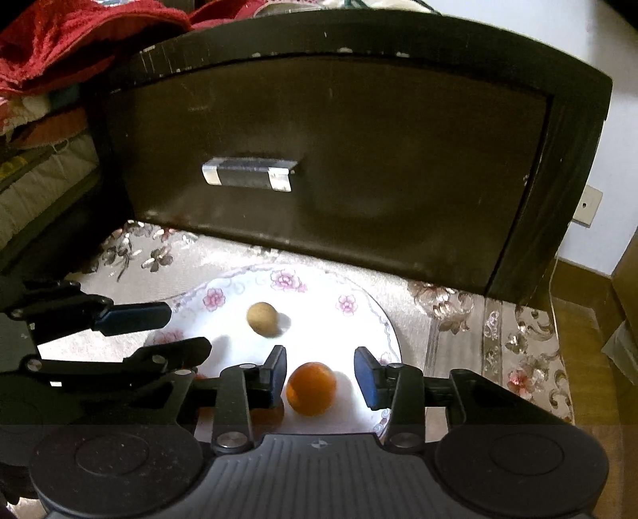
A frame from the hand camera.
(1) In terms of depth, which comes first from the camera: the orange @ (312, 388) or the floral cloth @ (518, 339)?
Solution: The orange
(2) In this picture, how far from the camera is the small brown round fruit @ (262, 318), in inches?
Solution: 8.3 in
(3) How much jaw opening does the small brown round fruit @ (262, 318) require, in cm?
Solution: 2.3 cm
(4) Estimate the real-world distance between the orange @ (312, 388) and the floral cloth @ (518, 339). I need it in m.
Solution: 0.185 m
